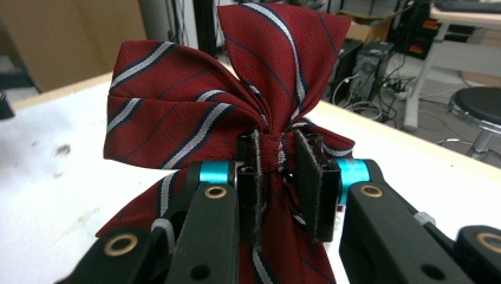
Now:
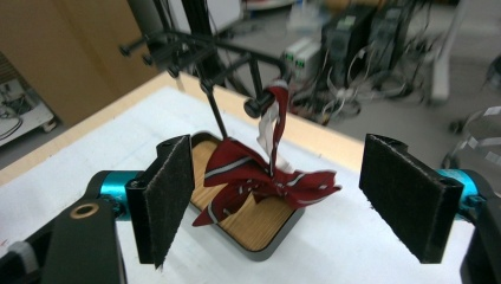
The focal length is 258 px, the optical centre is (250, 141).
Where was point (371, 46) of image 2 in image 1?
[355, 77]
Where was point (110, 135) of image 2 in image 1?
hidden
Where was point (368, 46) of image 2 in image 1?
[352, 76]
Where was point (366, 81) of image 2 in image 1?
[348, 106]
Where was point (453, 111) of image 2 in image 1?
hidden
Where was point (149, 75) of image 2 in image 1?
hidden
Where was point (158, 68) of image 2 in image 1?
hidden
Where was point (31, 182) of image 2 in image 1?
[57, 108]
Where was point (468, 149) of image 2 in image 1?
hidden
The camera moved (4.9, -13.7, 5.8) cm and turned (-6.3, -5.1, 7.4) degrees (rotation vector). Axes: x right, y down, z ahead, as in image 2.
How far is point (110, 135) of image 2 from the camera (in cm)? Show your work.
Match in image 1: hidden, so can't triangulate
Estimated depth ≈ 48.1 cm
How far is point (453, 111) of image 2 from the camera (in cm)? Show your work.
Match in image 1: hidden, so can't triangulate
Estimated depth ≈ 126.5 cm
